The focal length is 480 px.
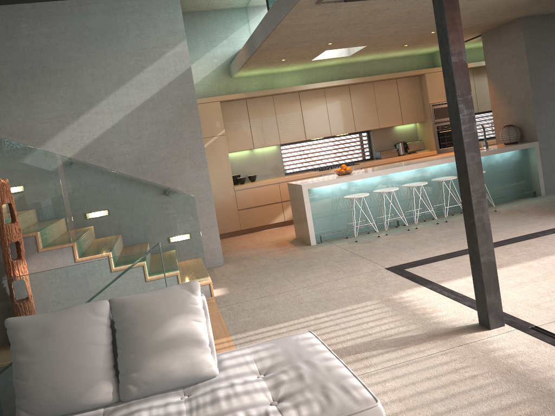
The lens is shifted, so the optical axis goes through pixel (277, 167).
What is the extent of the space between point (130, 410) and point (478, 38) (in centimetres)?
915

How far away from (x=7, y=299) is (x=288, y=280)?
3087mm

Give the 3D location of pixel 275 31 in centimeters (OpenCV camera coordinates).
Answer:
(-3, -173, 607)

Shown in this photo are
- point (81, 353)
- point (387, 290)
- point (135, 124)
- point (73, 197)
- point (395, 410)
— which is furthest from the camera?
point (135, 124)

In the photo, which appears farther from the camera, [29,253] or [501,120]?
[501,120]

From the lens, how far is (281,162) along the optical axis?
9.59 metres

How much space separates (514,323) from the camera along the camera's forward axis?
11.1ft

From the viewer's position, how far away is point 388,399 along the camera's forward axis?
269cm

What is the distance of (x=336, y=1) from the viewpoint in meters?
5.16

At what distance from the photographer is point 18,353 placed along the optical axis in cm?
227

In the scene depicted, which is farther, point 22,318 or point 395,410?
point 395,410

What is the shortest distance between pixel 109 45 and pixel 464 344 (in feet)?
17.7

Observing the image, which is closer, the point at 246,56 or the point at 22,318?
the point at 22,318

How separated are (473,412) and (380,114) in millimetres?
7663

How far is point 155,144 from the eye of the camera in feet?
21.1

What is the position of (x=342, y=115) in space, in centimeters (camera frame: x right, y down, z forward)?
(128, -104, 947)

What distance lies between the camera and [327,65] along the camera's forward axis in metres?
9.68

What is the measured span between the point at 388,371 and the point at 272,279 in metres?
2.63

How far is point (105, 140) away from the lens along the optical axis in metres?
6.27

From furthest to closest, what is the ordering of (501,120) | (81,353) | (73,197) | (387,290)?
(501,120) > (73,197) > (387,290) > (81,353)

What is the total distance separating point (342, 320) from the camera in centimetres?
394

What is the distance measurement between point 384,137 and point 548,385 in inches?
307

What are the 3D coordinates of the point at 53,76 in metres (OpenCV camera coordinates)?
(-2.86, -1.17, 6.12)
